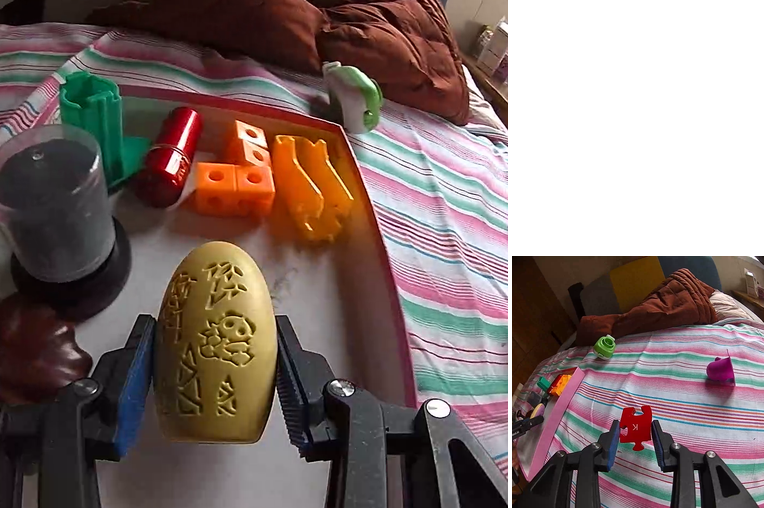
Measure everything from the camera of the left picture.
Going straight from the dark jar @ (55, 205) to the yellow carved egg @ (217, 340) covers 6 centimeters.
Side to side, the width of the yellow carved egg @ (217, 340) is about 4 centimeters.
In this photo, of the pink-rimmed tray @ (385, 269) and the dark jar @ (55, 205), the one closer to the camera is the dark jar.
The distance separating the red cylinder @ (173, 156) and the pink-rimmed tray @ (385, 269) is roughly 12 centimeters.
